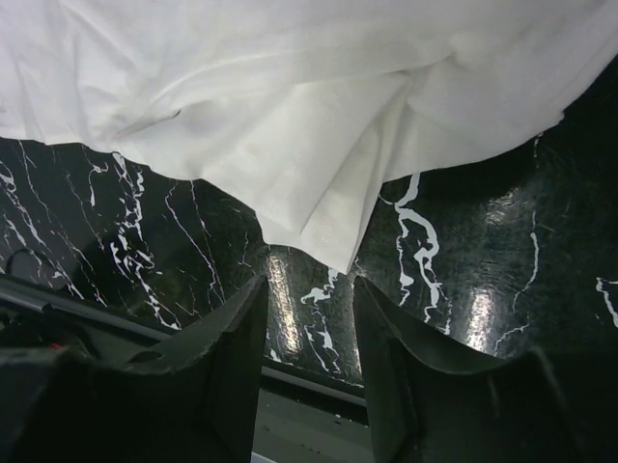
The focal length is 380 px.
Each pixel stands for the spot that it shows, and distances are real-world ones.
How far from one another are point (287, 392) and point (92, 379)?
28.6 cm

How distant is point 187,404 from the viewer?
2.28 inches

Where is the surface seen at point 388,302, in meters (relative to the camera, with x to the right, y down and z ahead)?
(0.023, 0.020, 0.114)

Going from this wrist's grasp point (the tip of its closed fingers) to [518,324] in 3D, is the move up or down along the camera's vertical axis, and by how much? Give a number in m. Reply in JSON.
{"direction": "down", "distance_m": 0.023}

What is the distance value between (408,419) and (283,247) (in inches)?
6.19

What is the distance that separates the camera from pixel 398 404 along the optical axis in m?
0.074

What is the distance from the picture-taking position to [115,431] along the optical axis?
44 millimetres

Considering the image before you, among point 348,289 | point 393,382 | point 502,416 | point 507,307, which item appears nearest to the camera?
point 502,416

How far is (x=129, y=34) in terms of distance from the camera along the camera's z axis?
17.4 cm

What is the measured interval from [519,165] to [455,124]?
29mm

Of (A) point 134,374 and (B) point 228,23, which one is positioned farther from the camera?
(B) point 228,23

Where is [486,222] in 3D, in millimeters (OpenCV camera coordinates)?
(73, -6, 159)

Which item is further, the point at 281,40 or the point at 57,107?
the point at 57,107

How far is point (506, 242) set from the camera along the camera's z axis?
160mm

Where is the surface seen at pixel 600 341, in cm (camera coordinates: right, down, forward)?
(12.7, 4.7, 16.5)

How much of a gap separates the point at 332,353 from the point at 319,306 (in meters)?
0.041

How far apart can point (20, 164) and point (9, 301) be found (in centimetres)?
26.2

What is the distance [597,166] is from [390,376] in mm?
111

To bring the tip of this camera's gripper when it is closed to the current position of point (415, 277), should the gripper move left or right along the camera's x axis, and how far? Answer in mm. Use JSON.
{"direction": "right", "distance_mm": 53}

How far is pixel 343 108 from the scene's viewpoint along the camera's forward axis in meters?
0.146

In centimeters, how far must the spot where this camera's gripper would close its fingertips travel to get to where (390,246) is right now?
5.6

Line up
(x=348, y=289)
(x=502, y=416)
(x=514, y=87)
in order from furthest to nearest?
(x=348, y=289) > (x=514, y=87) > (x=502, y=416)

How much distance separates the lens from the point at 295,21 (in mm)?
129

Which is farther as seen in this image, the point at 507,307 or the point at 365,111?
the point at 507,307

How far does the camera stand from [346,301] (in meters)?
0.219

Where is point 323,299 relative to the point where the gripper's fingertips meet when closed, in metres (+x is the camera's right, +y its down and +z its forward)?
(0.008, 0.019, 0.077)

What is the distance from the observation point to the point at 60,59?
20.8cm
